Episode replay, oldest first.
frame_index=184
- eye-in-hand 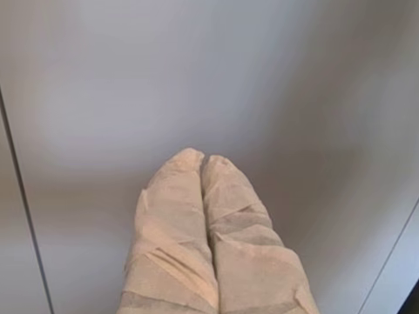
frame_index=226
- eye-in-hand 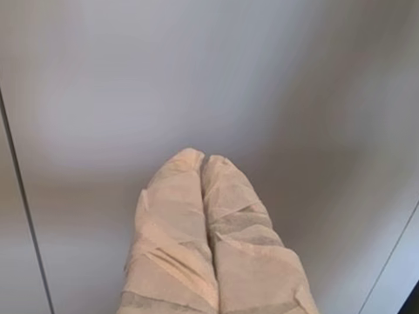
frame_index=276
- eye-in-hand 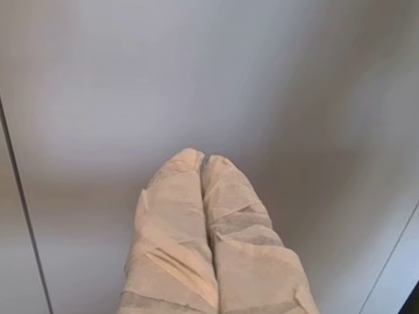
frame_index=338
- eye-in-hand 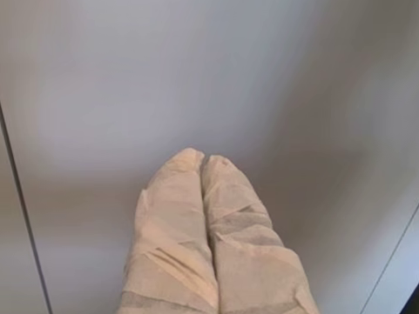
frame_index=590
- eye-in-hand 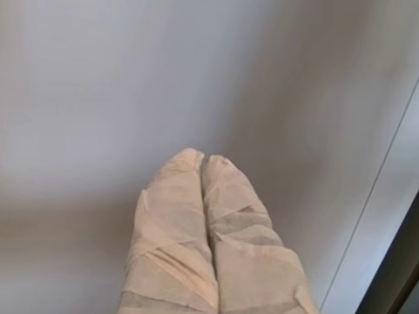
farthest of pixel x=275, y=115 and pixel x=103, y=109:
pixel x=275, y=115
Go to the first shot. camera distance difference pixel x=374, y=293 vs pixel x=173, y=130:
0.321 m
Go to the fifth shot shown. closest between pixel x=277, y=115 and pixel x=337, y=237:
pixel x=277, y=115
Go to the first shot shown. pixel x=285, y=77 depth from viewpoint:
0.522 m
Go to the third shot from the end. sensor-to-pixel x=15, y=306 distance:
0.693 m
